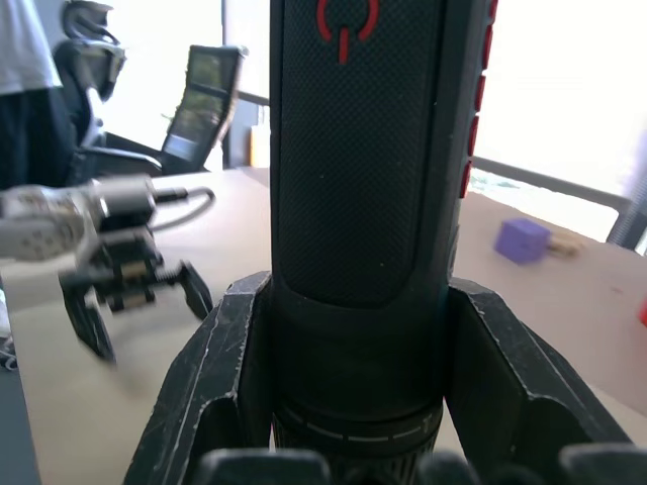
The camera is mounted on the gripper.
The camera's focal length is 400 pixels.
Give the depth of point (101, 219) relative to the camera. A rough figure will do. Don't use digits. Twelve inches
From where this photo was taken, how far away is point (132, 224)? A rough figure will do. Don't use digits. Thirteen inches
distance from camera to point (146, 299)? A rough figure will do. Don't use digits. Thirteen inches
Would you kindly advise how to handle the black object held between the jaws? Keep a firm, even grip on its sides and avoid squeezing too hard or bumping it against the table.
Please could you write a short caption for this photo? Gripper holding a black device above a table
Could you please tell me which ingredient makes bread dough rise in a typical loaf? Yeast
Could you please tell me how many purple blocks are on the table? One
